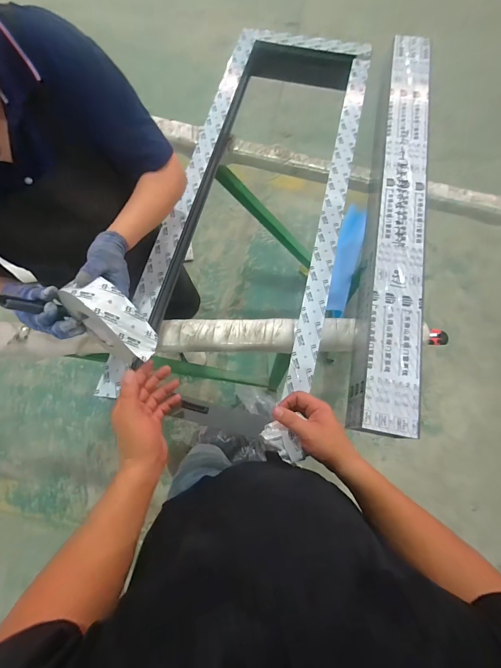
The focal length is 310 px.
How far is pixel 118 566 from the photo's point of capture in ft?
1.251

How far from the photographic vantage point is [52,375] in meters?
1.502

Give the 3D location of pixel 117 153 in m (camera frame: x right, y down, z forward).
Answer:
(-0.232, -0.314, 0.539)

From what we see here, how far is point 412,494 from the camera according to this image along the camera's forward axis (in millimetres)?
1321

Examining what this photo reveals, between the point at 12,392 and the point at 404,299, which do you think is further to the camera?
the point at 12,392

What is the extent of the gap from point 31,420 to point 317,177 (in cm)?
158.7

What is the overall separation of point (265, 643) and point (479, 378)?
1663mm

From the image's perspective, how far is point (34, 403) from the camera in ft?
4.822

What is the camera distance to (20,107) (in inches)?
17.84

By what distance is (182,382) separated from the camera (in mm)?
1510

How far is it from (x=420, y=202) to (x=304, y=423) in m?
0.596

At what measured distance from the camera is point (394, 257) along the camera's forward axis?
0.683 metres

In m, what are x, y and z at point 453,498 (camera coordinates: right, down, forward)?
(0.869, 0.705, 1.326)

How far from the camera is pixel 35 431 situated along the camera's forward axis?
1.421 m

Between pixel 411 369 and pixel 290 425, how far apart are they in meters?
0.291

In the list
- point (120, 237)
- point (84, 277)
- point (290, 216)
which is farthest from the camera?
point (290, 216)

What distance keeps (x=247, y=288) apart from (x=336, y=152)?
3.120 ft

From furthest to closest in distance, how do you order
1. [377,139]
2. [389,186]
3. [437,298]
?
[437,298]
[377,139]
[389,186]

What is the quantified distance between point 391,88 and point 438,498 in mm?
1512

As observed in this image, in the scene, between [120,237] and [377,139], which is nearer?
[120,237]

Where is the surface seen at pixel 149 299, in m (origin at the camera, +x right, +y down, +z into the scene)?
(-0.213, -0.073, 0.649)

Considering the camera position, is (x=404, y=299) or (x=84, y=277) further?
(x=404, y=299)

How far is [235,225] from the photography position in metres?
1.810
